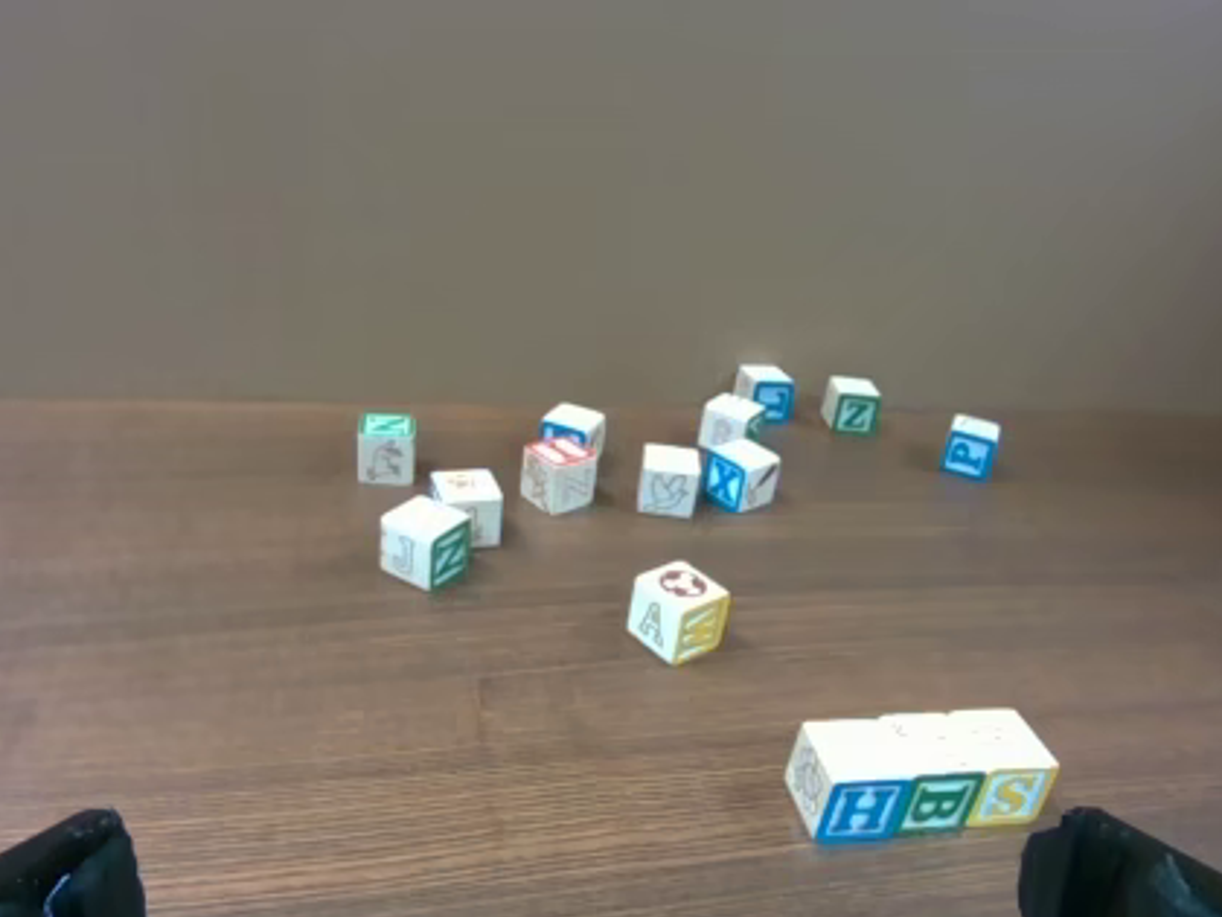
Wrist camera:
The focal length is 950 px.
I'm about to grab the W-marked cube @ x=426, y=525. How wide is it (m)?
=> 0.040 m
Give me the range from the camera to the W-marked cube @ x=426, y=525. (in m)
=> 0.430 m
